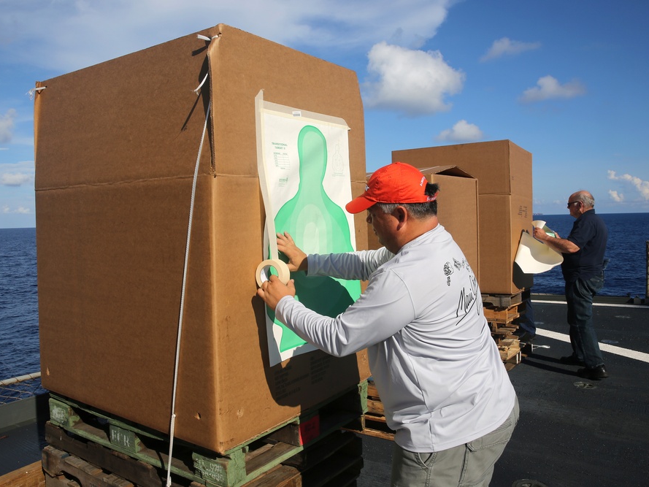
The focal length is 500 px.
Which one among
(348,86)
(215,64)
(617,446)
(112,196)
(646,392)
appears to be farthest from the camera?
(646,392)

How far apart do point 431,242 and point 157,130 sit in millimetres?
1239

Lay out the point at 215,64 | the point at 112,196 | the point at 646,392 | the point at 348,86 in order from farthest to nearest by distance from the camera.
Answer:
the point at 646,392 > the point at 348,86 > the point at 112,196 > the point at 215,64

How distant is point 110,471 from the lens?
8.18 feet

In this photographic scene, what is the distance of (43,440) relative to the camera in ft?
15.1

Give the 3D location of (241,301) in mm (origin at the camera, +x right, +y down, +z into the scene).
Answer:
(-337, 234, 2051)

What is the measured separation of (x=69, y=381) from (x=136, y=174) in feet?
3.88

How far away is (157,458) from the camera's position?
227 cm

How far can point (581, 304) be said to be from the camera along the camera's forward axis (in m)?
5.88

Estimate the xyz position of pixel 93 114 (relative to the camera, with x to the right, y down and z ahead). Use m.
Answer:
(-1.08, -0.61, 2.39)

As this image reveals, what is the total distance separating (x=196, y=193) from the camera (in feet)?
6.44

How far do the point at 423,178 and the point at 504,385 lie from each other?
3.33 ft

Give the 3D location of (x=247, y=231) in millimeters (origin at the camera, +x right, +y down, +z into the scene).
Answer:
(-317, -51, 2074)

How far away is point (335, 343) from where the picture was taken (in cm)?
197

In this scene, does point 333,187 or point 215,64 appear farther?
point 333,187

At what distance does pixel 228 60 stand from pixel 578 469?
3.87 meters

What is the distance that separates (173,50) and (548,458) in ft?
13.2

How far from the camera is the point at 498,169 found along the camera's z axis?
5808 millimetres

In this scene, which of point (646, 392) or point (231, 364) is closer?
point (231, 364)

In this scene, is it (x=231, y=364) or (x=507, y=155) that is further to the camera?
(x=507, y=155)

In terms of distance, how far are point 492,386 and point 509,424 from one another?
0.21m

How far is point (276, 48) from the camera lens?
7.33 ft

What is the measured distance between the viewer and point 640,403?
16.6ft
